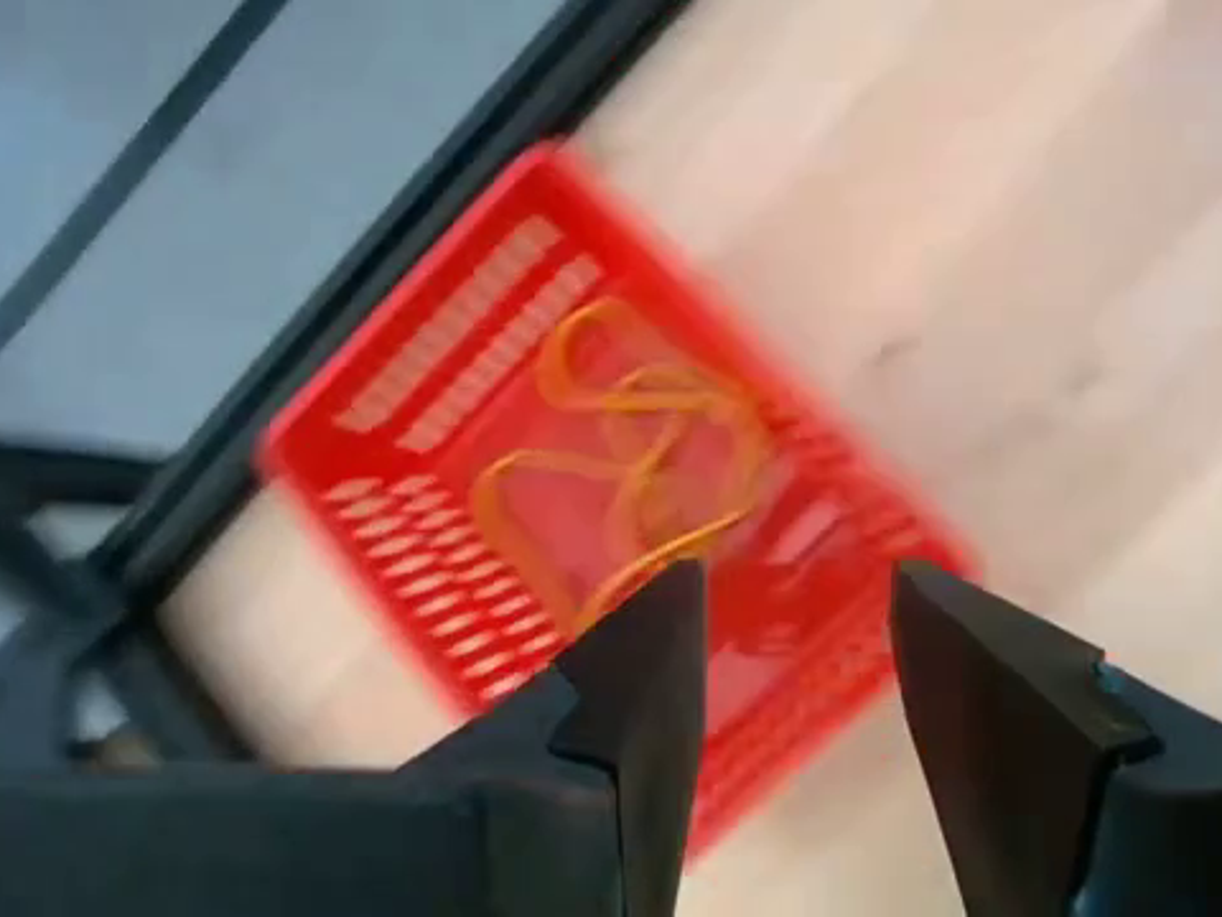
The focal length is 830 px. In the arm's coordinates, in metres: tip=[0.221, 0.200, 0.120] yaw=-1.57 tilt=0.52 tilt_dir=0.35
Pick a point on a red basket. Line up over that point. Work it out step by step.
Red basket: at (546, 424)
Going straight down, the gripper lands at: (848, 594)
Gap right in the picture ~ -0.091 m
Gap up in the picture ~ 0.052 m
Picture right, in the arm's axes = (cos(yaw), sin(yaw)) = (cos(-1.57), sin(-1.57)) = (0.001, -1.000)
Picture up, in the arm's axes = (-sin(yaw), cos(yaw)) = (1.000, 0.001)
Move = gap right * picture right + gap up * picture up = -0.091 * (0.001, -1.000) + 0.052 * (1.000, 0.001) = (0.052, 0.091) m
New position = tip + move = (0.221, 0.200) + (0.052, 0.091) = (0.273, 0.291) m
Length of the move = sqrt(0.052**2 + 0.091**2) = 0.105 m
Lined up to begin with (within 0.02 m)? 0.105 >= 0.02, so no
